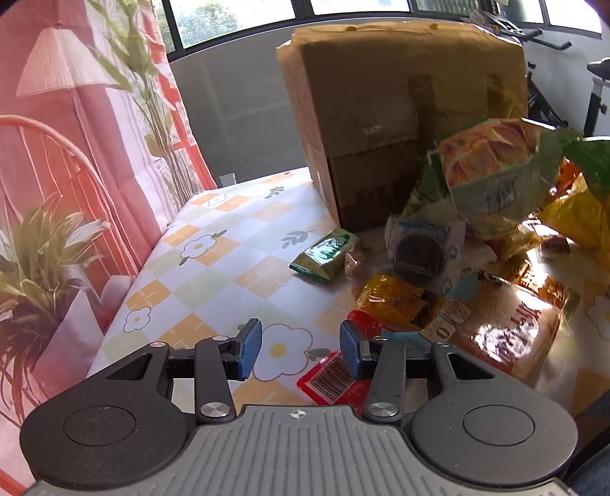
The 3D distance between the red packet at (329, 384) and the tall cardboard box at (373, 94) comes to 10.0 inches.
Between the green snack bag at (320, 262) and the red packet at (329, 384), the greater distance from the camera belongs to the green snack bag.
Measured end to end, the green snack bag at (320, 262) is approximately 2.6 inches.
